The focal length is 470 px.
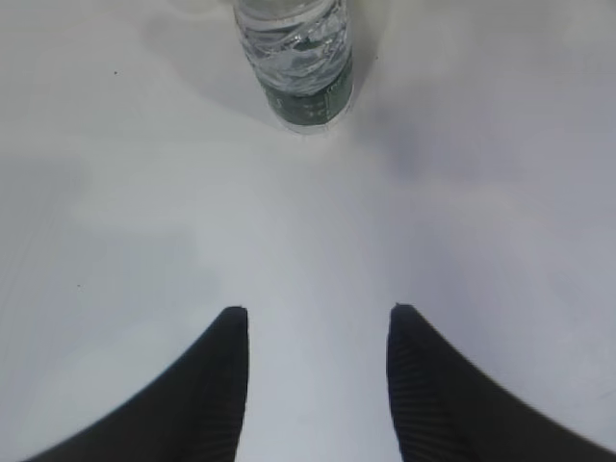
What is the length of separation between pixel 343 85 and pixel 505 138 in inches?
4.98

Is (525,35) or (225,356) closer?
(225,356)

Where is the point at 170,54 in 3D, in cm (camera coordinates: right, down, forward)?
(-10.6, -12.3, 36.5)

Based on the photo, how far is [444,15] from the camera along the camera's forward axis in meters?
0.347

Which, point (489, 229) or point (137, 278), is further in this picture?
point (137, 278)

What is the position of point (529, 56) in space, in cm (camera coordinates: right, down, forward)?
(15.5, -11.1, 33.5)

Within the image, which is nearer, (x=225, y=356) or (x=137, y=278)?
(x=225, y=356)

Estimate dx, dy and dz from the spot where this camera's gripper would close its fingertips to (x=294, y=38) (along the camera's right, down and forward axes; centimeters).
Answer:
(-0.9, -11.4, 9.9)

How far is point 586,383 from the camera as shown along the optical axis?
298mm

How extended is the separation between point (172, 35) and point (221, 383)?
338 mm

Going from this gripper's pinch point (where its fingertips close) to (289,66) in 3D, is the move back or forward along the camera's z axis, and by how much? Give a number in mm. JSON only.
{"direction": "forward", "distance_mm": 116}

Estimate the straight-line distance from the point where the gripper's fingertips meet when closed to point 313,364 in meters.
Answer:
0.209

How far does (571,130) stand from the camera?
0.323 metres

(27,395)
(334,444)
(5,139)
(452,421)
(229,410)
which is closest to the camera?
(452,421)

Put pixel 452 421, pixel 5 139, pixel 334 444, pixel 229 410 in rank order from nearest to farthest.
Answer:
pixel 452 421 → pixel 229 410 → pixel 334 444 → pixel 5 139

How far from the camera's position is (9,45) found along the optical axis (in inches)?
15.02

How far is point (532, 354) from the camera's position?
0.304 m

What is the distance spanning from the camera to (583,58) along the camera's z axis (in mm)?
330

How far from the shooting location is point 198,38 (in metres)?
0.365

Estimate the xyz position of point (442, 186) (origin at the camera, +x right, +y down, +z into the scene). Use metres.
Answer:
(0.092, -0.020, 0.327)

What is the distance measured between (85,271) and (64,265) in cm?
1.7

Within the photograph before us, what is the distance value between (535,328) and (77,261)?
31.9 cm

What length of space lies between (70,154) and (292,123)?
174 mm

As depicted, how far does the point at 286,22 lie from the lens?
0.212 meters

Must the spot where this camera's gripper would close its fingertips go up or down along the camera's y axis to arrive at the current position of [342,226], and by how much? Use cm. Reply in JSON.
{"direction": "up", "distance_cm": 2.4}

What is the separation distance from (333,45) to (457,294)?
0.180m

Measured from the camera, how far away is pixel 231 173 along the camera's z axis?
0.345m
